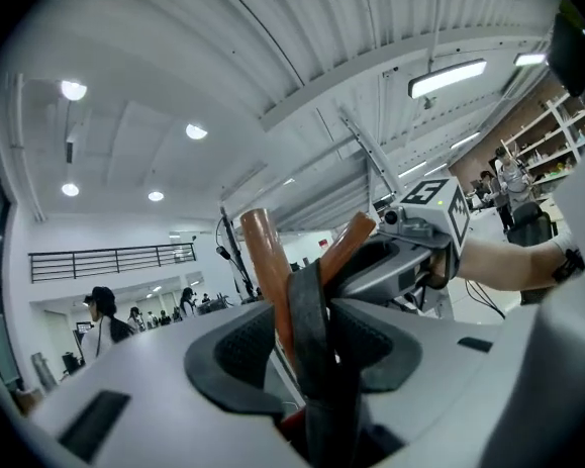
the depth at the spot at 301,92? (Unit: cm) 97.1
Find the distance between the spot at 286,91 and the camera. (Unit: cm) 96.2
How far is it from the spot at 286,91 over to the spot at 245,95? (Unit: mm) 342
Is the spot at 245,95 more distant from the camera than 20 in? Yes
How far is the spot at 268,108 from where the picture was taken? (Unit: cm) 108.1
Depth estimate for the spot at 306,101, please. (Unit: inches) 38.2
